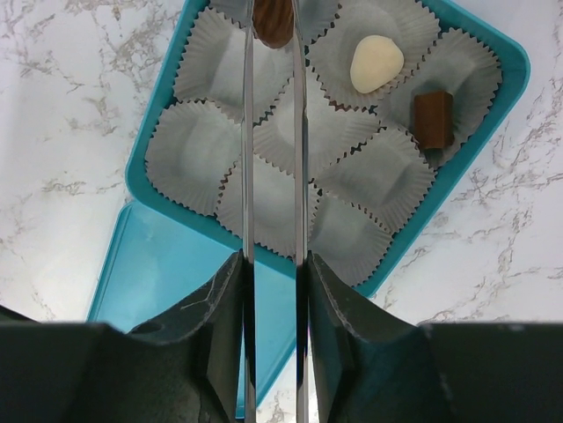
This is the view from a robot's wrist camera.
- If the camera pans right, does the marble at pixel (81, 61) leave the frame later or earlier than whatever is at the centre right now?
= earlier
- Where would you grab the marble, its right or left side, to pull it out toward the nearest side edge of the image?
= left
